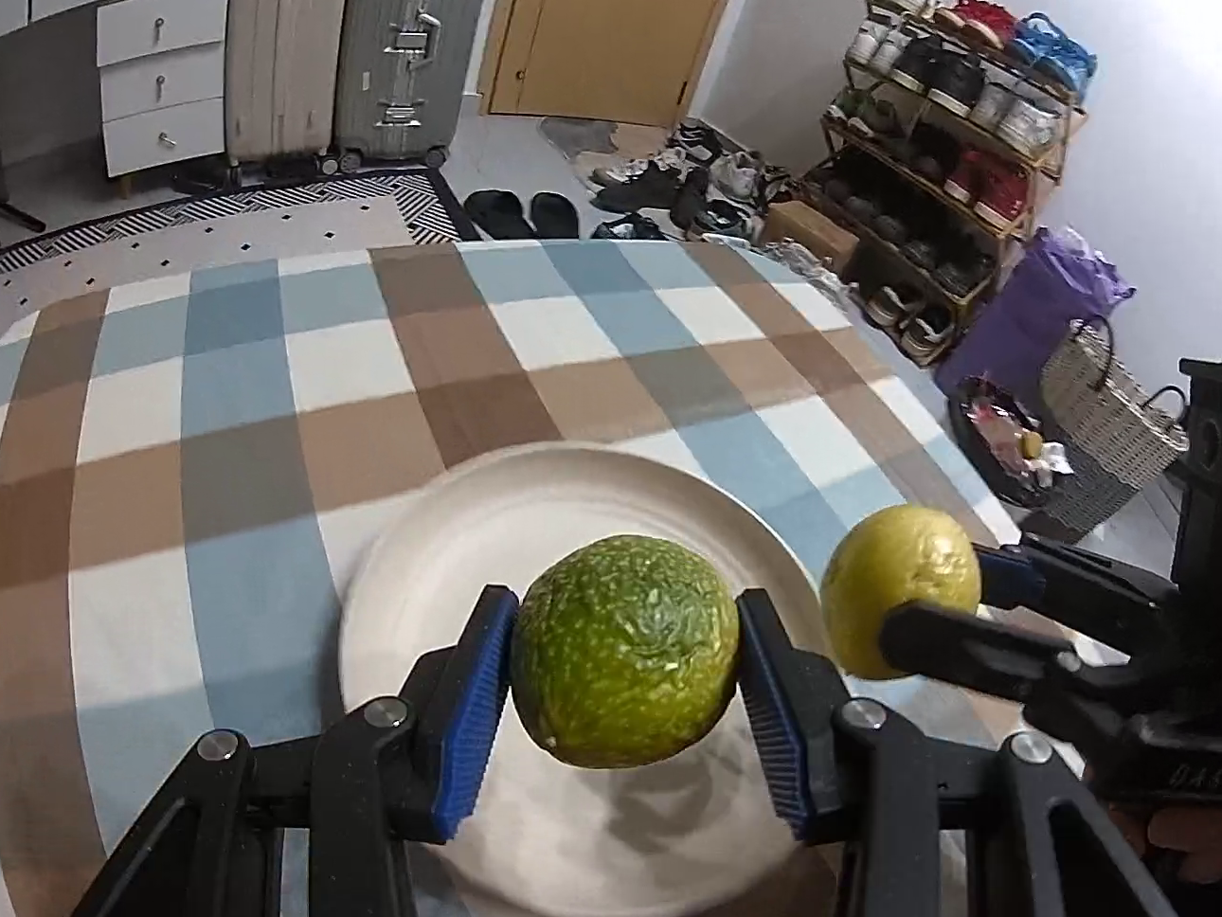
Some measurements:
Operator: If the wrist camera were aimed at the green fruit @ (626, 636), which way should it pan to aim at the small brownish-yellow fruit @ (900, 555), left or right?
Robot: right
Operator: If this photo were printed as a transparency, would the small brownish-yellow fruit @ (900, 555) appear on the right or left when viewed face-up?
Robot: right
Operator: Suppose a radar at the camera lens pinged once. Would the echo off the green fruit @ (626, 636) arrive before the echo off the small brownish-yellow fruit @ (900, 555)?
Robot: yes
